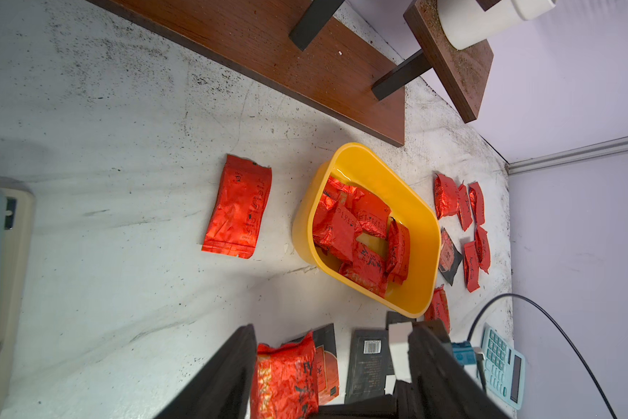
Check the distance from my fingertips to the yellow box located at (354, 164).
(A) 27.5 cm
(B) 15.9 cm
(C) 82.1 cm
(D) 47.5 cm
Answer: A
